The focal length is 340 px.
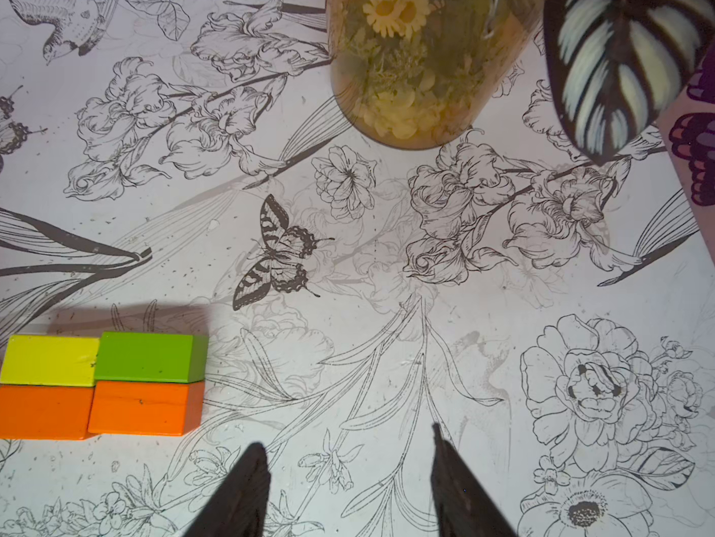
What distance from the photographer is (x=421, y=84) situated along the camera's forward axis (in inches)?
9.27

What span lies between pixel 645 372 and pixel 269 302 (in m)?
0.30

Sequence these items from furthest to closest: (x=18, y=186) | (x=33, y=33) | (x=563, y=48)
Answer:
(x=33, y=33) → (x=18, y=186) → (x=563, y=48)

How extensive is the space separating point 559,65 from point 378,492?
25.2cm

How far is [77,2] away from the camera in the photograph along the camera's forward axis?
1.039 ft

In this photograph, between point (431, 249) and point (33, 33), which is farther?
point (33, 33)

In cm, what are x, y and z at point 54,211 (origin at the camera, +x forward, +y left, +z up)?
(27.1, 24.7, 4.3)

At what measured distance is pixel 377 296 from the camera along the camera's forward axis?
0.897 ft

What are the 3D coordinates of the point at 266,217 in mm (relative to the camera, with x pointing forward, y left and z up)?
(281, 76, 39)

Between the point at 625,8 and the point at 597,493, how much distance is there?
0.28 m

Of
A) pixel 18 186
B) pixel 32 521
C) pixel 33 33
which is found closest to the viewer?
pixel 32 521

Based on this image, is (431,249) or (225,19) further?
(225,19)

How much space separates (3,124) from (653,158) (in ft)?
1.88

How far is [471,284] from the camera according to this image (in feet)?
0.92

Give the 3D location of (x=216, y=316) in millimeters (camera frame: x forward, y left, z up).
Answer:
(262, 110, -34)

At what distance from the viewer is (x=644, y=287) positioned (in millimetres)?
289

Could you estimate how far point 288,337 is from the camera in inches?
10.30

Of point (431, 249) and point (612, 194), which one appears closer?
point (431, 249)

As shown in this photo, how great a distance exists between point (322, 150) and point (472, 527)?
277mm

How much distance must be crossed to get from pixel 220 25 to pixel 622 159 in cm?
39.0

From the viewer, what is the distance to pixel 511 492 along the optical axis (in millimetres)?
249

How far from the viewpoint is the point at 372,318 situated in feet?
0.88

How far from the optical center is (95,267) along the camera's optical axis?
263mm
